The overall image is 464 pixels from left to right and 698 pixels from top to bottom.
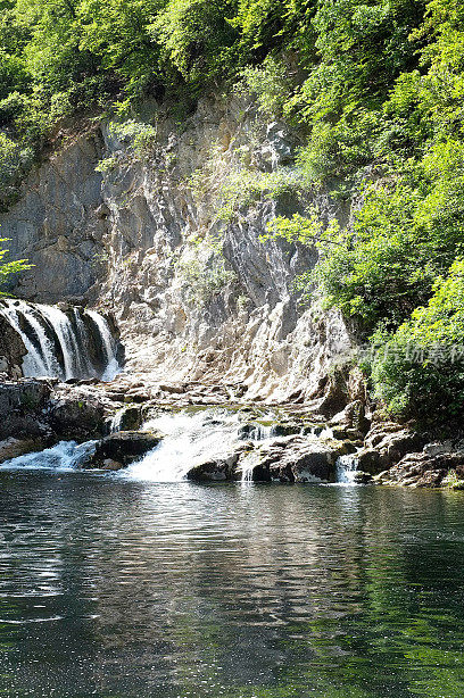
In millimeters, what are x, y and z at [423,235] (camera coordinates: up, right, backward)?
(2721, 4605, -17231)

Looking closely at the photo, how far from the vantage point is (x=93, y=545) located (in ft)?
27.4

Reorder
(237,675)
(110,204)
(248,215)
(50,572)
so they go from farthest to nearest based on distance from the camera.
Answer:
(110,204), (248,215), (50,572), (237,675)

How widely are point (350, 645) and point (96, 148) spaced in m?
34.7

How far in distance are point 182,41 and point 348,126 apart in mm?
11552

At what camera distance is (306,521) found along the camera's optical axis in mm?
10642

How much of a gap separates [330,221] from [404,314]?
3.69 meters

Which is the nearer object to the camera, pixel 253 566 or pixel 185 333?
pixel 253 566

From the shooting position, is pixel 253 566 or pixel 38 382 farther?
pixel 38 382

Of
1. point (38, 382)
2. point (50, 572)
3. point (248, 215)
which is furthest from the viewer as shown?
point (248, 215)

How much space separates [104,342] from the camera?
31.8m

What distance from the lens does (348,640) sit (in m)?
4.84

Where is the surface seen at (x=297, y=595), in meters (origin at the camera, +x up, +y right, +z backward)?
(-2.13, 0.56, -6.13)

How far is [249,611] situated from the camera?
5.55 meters

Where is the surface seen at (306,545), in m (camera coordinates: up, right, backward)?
(-2.38, 0.90, -8.61)

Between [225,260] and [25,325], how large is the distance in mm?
8470

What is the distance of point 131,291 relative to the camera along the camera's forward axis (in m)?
33.3

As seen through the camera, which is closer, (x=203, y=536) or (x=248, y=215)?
(x=203, y=536)

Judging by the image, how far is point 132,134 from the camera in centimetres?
3372

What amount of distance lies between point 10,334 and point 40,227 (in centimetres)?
1063

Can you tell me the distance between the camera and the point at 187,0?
29.1 m

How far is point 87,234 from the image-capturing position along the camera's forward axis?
35.6 m

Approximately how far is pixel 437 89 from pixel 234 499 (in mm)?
11894
